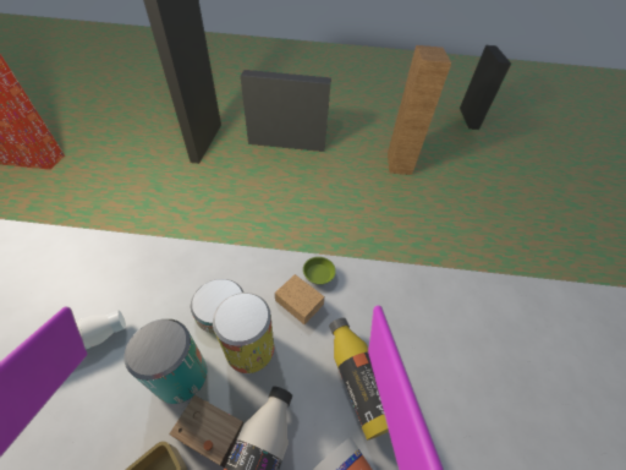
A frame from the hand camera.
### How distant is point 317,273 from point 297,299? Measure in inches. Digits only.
3

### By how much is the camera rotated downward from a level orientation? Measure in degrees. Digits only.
48

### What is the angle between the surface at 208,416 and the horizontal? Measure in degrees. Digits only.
0

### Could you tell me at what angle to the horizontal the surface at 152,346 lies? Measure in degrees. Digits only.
0

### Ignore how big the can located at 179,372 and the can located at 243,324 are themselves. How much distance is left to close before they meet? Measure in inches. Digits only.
1

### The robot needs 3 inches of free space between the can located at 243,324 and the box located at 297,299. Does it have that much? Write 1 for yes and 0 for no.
0

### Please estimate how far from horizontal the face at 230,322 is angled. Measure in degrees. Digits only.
0

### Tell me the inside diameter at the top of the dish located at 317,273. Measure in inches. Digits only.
2

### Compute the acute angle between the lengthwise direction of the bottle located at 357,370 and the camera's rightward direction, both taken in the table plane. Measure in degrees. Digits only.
70

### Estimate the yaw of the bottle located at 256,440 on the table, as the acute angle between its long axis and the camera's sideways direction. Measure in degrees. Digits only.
70

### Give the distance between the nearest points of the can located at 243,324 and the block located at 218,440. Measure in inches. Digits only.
2

